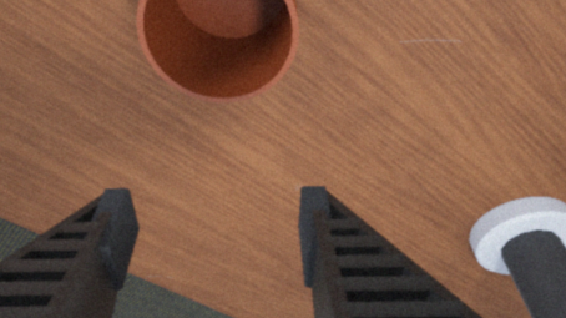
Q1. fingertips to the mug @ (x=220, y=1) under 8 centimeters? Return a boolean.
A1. False

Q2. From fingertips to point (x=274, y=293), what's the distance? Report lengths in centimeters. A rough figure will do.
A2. 40

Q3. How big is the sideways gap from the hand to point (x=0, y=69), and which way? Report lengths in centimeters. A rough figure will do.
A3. left 17

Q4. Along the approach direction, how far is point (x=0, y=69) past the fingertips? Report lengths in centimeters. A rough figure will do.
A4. 20

